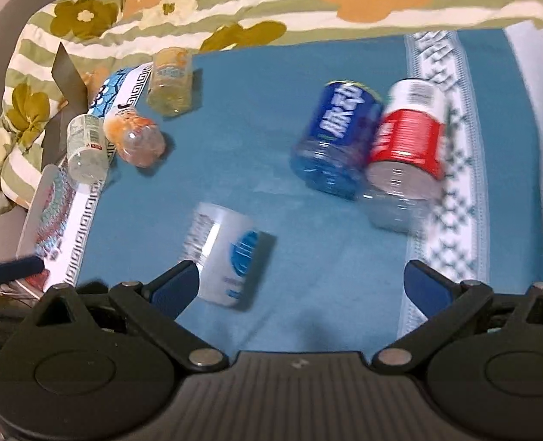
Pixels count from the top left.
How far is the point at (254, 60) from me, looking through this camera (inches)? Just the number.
15.4
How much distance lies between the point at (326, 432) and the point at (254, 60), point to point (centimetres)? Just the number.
42.9
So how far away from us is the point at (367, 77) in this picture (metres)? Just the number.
0.326
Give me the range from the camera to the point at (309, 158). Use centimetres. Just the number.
25.1
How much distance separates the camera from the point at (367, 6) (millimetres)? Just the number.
605
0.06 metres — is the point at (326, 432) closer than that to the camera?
Yes
